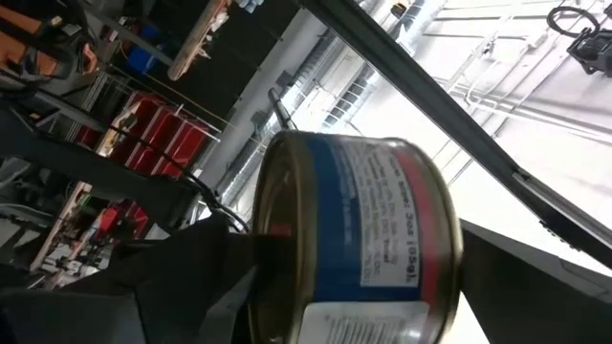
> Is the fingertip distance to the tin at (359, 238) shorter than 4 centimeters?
Yes
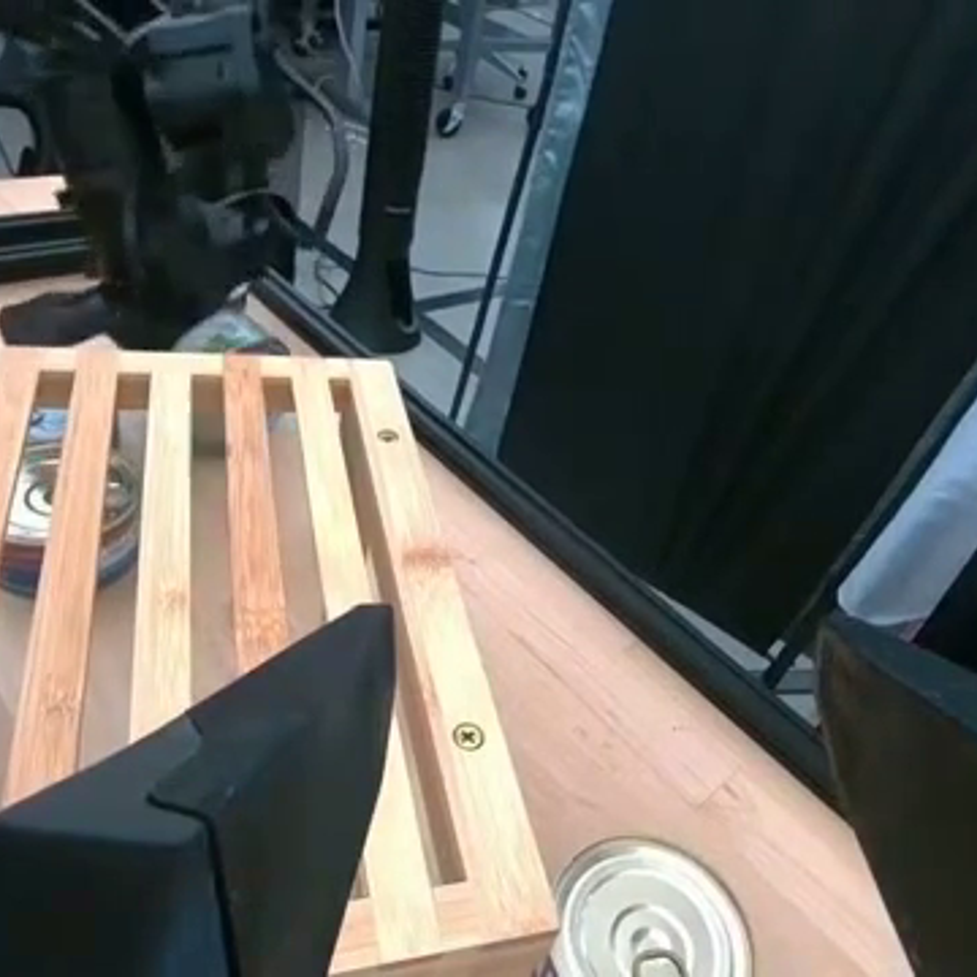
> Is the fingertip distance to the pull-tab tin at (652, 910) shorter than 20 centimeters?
No
